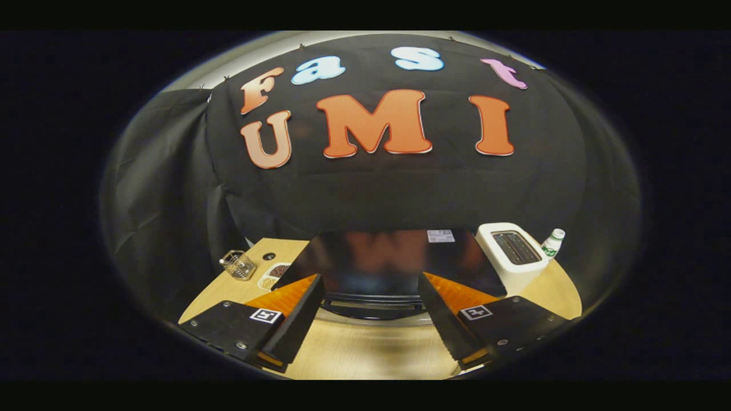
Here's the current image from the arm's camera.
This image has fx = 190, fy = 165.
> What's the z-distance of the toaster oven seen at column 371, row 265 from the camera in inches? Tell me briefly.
12.6 in, roughly.
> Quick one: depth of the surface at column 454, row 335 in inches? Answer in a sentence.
I'd say 2.7 in.
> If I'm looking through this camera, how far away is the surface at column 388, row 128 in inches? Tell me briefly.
Looks like 22.5 in.
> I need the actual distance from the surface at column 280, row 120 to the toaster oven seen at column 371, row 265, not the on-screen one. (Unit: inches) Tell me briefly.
About 27.8 in, straight-line.
